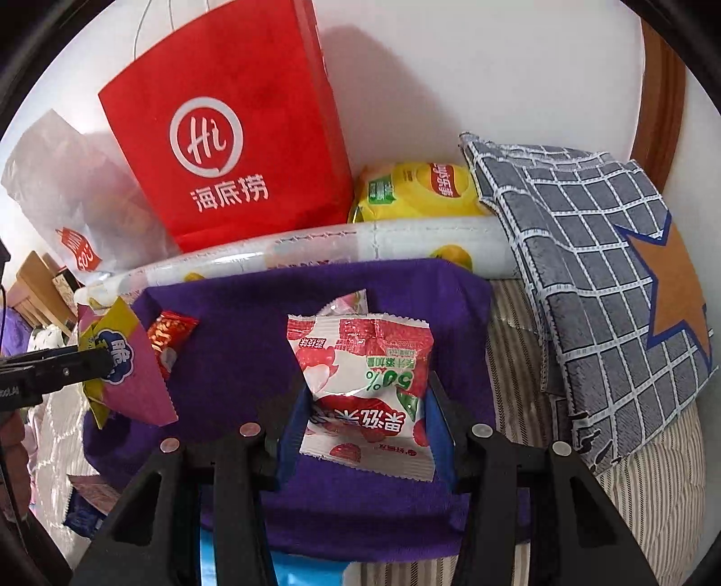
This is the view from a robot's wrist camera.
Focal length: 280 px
Input: What's farther from the viewpoint: pixel column 245, row 313 or the grey checked pillow at column 594, row 270?
Output: Pixel column 245, row 313.
Input: Depth check: is pixel column 432, row 279 in front of the yellow chip bag at column 418, row 189 from the camera's point of view?
Output: Yes.
Input: Hey, which is nearer the camera, pixel column 444, row 105 or pixel column 487, row 294?
Output: Pixel column 487, row 294.
Input: depth of pixel column 195, row 274
Output: 238 millimeters.
Input: Identify whichever of pixel column 227, row 127 and pixel column 270, row 515 lies farther from the camera.
Output: Pixel column 227, row 127.
Input: Estimate the distance that separates the yellow chip bag at column 418, row 189 and the grey checked pillow at column 594, row 270.
Output: 191 millimeters.
Input: How far from pixel column 245, row 313 is pixel column 270, row 515?
Output: 174 millimeters.
